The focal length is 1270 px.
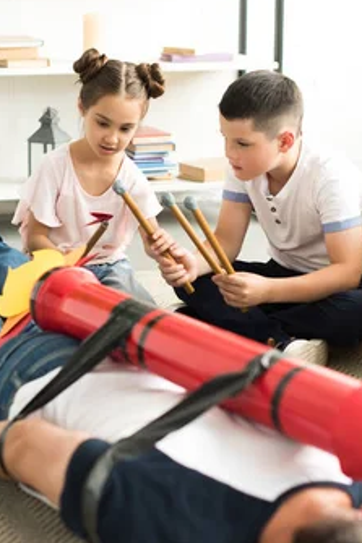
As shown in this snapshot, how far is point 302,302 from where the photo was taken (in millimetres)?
2662

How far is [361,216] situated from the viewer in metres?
2.63

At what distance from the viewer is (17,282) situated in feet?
6.96

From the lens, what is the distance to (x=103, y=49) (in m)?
3.85

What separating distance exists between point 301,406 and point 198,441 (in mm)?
153

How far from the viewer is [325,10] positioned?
14.1 ft

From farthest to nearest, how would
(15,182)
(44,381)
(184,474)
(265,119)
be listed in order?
(15,182), (265,119), (44,381), (184,474)

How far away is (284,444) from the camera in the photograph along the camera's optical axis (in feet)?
5.38

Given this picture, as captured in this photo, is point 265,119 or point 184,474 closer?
point 184,474

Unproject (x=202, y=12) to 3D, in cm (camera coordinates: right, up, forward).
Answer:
(7, 85, 419)

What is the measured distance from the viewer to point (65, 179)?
108 inches

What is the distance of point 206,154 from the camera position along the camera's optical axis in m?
4.29

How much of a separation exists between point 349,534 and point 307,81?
3130 mm

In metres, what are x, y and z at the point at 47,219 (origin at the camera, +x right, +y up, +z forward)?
(-0.28, 0.11, 2.73)

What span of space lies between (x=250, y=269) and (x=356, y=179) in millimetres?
343

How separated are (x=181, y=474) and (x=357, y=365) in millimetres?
1141

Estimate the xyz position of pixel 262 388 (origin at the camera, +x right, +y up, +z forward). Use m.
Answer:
(0.10, -0.15, 1.62)

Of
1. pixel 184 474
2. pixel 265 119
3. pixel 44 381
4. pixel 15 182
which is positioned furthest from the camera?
pixel 15 182

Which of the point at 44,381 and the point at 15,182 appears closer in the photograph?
the point at 44,381

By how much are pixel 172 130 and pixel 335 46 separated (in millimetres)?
648

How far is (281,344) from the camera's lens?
2.63 meters

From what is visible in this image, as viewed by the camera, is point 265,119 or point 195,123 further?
point 195,123

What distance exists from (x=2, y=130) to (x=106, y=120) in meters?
1.43
